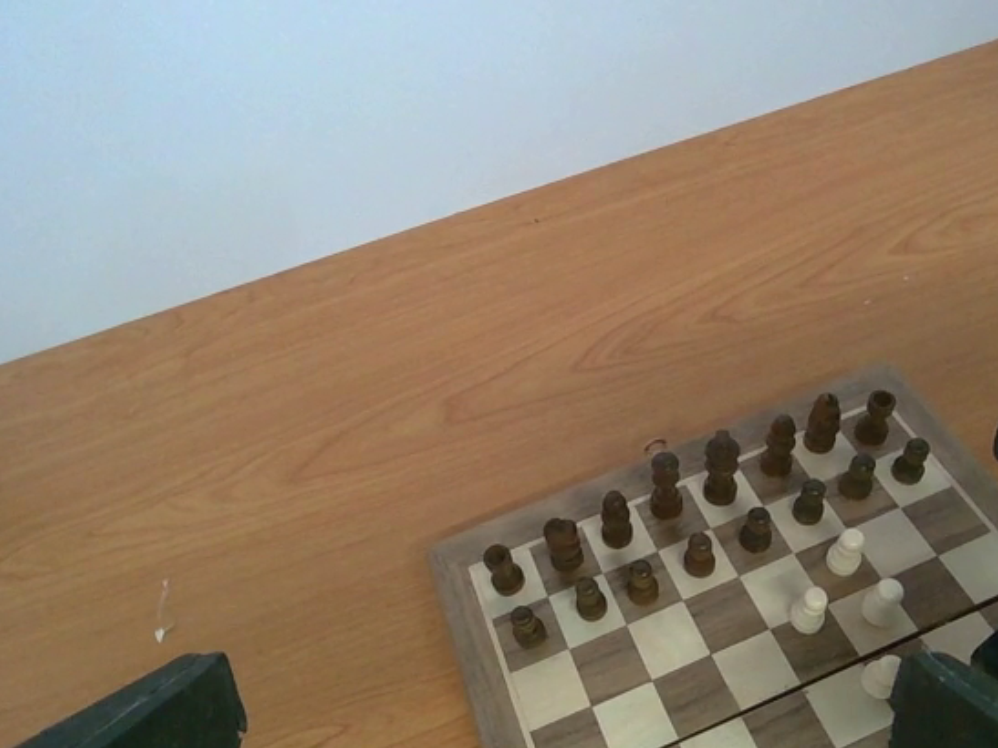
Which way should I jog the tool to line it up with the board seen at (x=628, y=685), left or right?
Right!
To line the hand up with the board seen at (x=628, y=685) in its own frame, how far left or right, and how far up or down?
Move 3.1cm to the right and 17.1cm down.
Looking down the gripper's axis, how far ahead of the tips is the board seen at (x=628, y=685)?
18.2cm more.
